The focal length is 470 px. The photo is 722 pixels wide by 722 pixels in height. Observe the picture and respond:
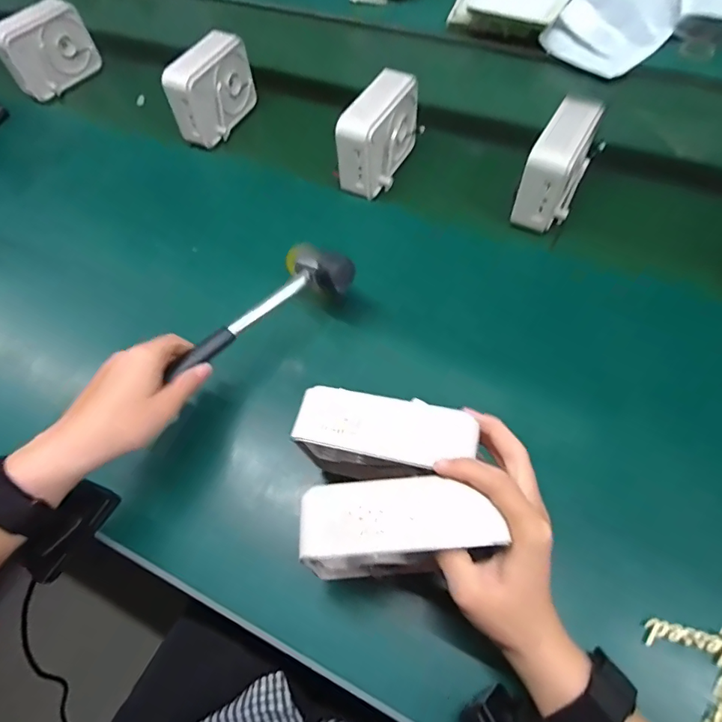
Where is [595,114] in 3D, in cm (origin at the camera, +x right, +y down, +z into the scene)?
(24.2, -25.6, 49.1)

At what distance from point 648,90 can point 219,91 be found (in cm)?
60.0

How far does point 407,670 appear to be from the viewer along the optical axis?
1.190 ft

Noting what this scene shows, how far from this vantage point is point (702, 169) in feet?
1.89

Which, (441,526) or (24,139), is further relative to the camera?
(24,139)

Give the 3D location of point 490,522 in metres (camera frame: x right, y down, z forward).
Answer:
(0.074, 0.093, 0.273)

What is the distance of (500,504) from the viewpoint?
0.918ft

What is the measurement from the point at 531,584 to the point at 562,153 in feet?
1.31

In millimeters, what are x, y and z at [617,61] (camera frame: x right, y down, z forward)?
(375, -438, 693)

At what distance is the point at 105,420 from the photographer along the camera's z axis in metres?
0.34

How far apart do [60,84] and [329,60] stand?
56.8 cm

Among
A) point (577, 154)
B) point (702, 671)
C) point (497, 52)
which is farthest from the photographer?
point (497, 52)

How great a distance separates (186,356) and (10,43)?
24.59 inches

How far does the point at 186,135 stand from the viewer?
64.4cm

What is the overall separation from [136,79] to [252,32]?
39.1 centimetres

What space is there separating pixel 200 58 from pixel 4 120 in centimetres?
35.0

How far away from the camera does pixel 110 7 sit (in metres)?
1.14

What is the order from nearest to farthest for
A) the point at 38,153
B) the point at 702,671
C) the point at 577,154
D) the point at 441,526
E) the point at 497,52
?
the point at 441,526, the point at 702,671, the point at 577,154, the point at 38,153, the point at 497,52

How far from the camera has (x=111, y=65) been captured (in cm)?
78.9

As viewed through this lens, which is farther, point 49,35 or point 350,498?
point 49,35

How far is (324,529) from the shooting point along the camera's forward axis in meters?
0.28

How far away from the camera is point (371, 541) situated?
27.4 centimetres
